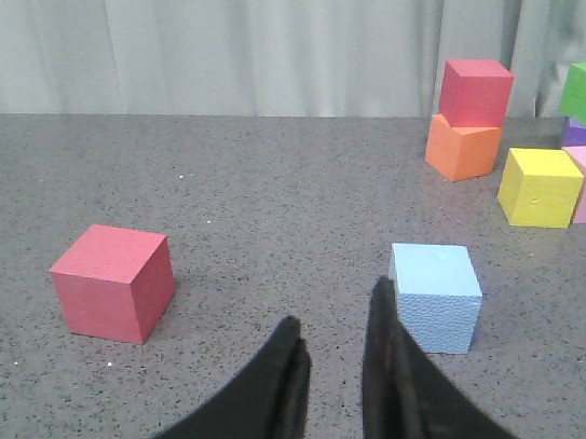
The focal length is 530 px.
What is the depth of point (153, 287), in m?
0.403
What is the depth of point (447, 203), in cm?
59.0
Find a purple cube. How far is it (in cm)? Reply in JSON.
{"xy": [576, 135], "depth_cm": 63.5}
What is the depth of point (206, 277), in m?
0.467
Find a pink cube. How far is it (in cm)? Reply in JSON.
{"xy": [113, 283], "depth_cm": 36.7}
